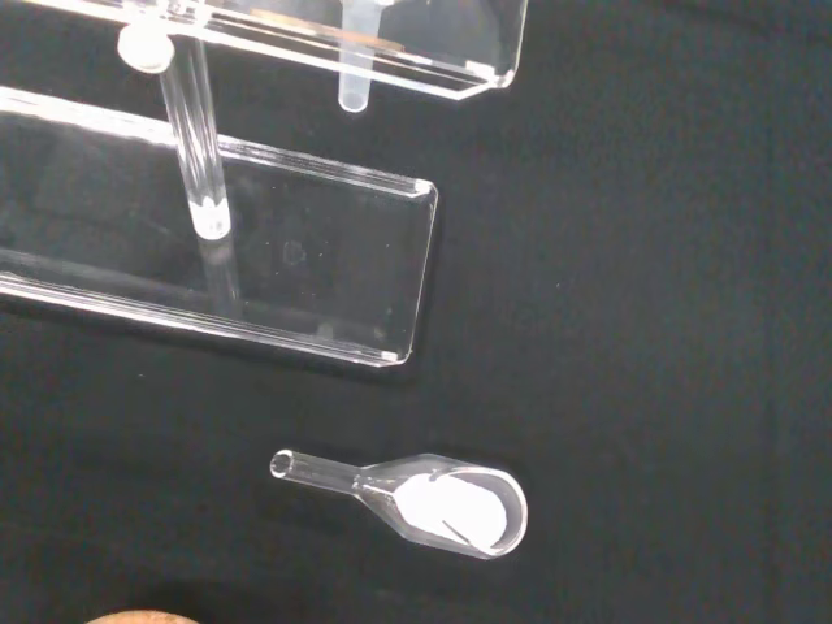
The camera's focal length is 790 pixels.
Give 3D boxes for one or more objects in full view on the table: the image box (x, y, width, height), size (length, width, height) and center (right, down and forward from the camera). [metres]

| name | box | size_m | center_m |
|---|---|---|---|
| clear glass scoop | [270, 450, 258, 109] | [0.105, 0.034, 0.023] | [-0.007, 0.075, 0.325] |

